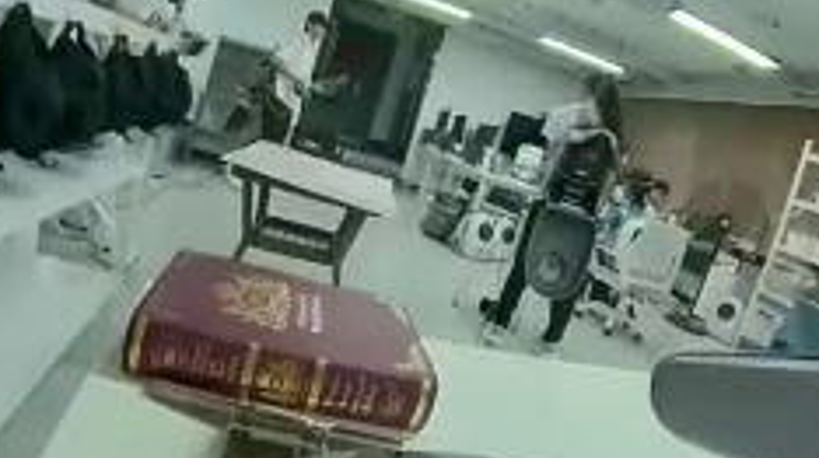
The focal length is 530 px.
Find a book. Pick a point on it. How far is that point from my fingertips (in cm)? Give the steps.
Where the fingertips would meet: pixel (425, 438), depth ≈ 11.0 cm
Book: pixel (281, 344), depth ≈ 36.1 cm
Forward = object depth − fingertip depth = 36.1 − 11.0 = 25.1 cm
Right of the fingertips ≈ -8.4 cm
Down from the fingertips ≈ 5.1 cm
Total distance = √(forward² + right² + down²) = √(25.1² + (-8.4)² + 5.1²) = 27.0 cm
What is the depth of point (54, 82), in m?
0.697
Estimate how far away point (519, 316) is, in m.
3.216
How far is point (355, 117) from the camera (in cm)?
500.1
